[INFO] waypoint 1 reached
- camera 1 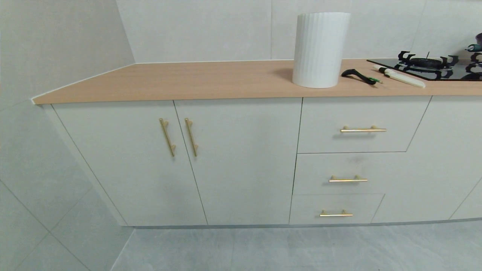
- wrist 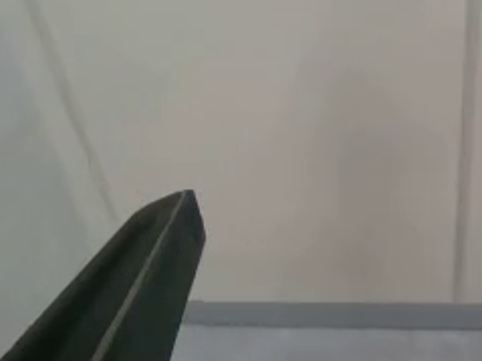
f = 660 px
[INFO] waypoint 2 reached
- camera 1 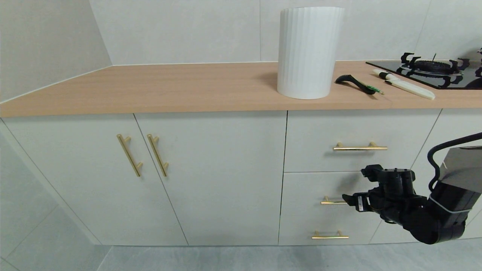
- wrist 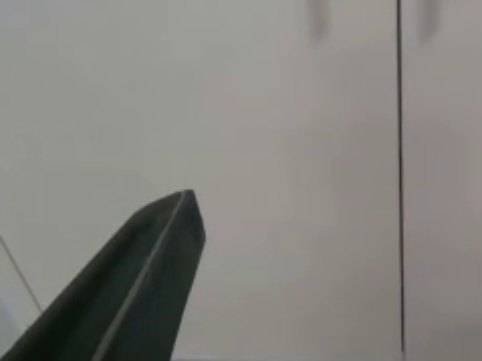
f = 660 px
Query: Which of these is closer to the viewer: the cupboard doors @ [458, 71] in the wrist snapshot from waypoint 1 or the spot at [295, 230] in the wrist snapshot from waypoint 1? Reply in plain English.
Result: That would be the cupboard doors @ [458, 71] in the wrist snapshot from waypoint 1.
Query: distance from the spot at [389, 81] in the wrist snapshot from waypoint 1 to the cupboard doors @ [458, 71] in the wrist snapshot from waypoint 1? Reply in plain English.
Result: Close to 0.066 metres.
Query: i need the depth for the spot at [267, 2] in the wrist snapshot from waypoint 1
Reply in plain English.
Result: Its depth is about 0.598 metres.
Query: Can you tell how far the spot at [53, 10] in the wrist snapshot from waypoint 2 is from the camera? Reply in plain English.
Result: Roughly 0.531 metres.
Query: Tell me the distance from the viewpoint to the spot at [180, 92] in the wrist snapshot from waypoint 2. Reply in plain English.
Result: Close to 0.552 metres.
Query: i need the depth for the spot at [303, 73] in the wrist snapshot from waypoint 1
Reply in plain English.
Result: Roughly 0.631 metres.
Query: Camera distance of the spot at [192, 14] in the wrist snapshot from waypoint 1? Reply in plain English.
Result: I'd say 0.619 metres.
